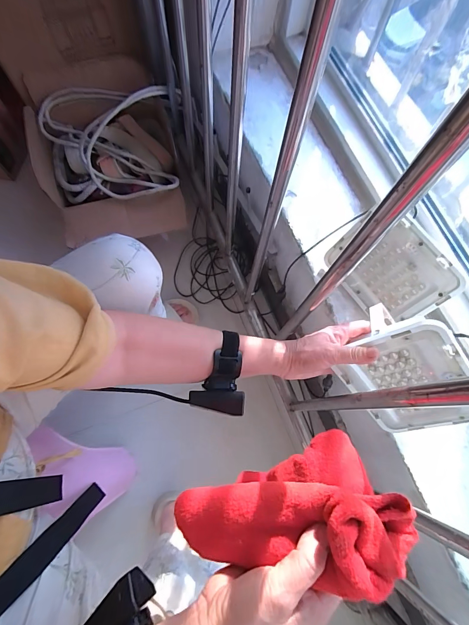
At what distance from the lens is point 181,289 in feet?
2.91

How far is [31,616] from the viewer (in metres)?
0.33

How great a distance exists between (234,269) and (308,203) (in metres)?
0.23

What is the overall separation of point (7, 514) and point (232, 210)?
25.40 inches

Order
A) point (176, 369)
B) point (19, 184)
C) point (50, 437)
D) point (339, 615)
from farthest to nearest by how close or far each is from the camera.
point (19, 184) → point (339, 615) → point (50, 437) → point (176, 369)

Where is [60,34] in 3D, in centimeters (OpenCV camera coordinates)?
(-39.4, -63.0, 73.7)

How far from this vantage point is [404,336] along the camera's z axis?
0.38 metres

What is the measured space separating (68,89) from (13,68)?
0.12 m

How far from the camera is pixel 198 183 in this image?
0.88 m

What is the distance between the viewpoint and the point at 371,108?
629mm

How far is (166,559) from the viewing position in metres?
0.48

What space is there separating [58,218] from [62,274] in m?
0.91

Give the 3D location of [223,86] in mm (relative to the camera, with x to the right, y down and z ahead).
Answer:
(-24, -498, 717)

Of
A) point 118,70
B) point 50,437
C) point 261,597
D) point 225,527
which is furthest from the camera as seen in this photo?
point 118,70

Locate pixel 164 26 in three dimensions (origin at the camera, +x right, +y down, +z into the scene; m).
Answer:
(-0.145, -0.598, 0.681)

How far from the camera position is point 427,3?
0.48 m

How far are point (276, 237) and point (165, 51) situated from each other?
0.52 m

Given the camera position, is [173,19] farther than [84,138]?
No

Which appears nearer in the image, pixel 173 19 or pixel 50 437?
pixel 50 437

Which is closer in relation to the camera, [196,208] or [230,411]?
[230,411]

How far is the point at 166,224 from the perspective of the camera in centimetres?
79.2

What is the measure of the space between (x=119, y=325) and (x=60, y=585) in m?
0.30

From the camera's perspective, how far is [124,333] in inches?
13.95
